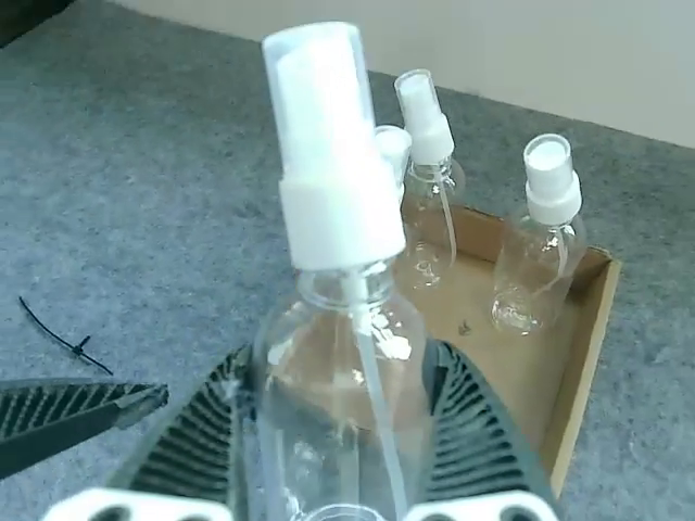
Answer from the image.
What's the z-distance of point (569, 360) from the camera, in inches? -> 11
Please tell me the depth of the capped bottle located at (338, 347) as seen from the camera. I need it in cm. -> 10
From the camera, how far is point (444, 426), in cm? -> 9
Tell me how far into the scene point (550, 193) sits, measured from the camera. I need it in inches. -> 8
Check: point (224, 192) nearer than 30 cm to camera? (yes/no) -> no
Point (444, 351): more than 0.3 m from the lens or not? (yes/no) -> no
